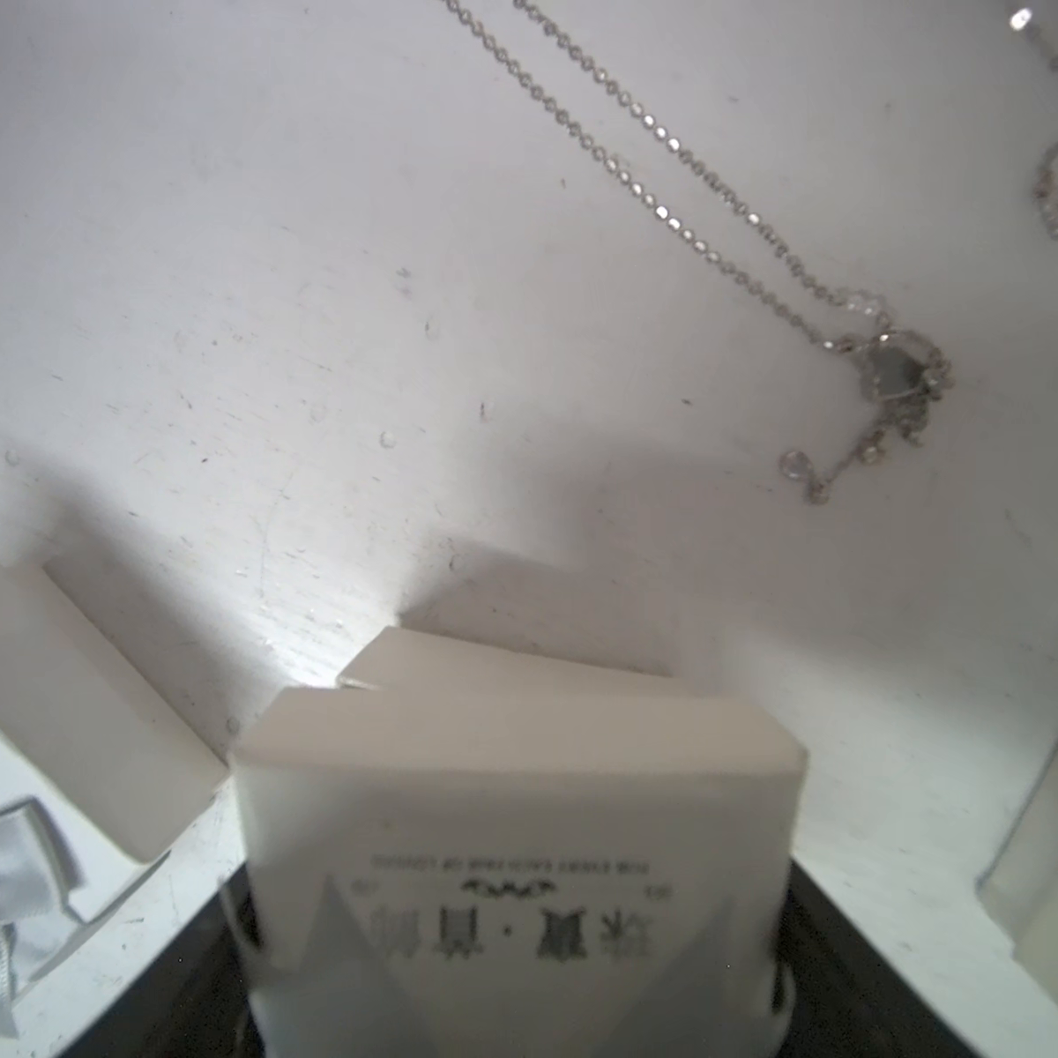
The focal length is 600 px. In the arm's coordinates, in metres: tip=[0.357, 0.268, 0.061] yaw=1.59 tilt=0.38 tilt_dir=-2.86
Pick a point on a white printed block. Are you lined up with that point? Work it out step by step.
White printed block: pixel (520, 823)
Where the gripper would land: (523, 862)
Gap right in the picture ≈ 0.002 m
Gap up in the picture ≈ 0.020 m
Picture right, in the arm's axes = (cos(yaw), sin(yaw)) = (cos(1.59), sin(1.59)) = (-0.019, 1.000)
Picture up, in the arm's axes = (-sin(yaw), cos(yaw)) = (-1.000, -0.019)
Move = gap right × picture right + gap up × picture up = 0.002 × (-0.019, 1.000) + 0.020 × (-1.000, -0.019) = (-0.020, 0.002) m
New position = tip + move = (0.357, 0.268) + (-0.020, 0.002) = (0.337, 0.270) m
Length of the move = √((-0.020)² + 0.002²) = 0.02010 m
Lined up (within 0.02 m)? 0.02010 ≥ 0.02, so no
